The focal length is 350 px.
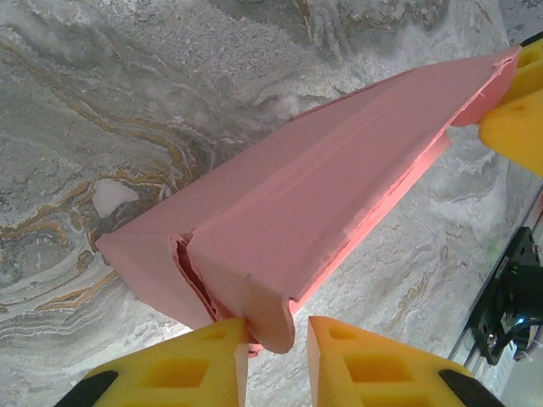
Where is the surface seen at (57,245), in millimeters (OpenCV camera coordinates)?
(-100, 19, 163)

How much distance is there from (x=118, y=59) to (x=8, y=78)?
0.05 m

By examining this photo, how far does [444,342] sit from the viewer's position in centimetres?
35.4

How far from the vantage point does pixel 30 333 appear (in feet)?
0.51

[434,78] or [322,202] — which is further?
[434,78]

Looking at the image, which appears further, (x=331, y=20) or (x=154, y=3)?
(x=331, y=20)

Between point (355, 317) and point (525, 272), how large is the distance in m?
0.28

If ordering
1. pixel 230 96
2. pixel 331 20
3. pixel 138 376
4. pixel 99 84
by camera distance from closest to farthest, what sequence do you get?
pixel 138 376, pixel 99 84, pixel 230 96, pixel 331 20

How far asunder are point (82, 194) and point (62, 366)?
0.263 feet

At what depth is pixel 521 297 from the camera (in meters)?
0.41

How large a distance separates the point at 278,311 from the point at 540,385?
24.12 inches

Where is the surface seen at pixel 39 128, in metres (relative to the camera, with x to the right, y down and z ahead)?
(-0.108, -0.035, 0.162)

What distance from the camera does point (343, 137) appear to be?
0.13 metres

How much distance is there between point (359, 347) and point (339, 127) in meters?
0.09

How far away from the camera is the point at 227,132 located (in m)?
0.22

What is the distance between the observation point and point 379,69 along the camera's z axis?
1.044 ft

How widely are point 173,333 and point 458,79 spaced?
0.18 metres

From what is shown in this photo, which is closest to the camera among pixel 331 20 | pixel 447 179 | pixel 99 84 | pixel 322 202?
pixel 322 202

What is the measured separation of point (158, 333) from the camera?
187 mm

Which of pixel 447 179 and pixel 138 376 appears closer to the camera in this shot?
pixel 138 376

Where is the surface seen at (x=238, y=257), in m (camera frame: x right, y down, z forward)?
(-0.008, 0.013, 0.086)

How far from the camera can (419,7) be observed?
366mm

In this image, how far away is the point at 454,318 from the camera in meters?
0.37
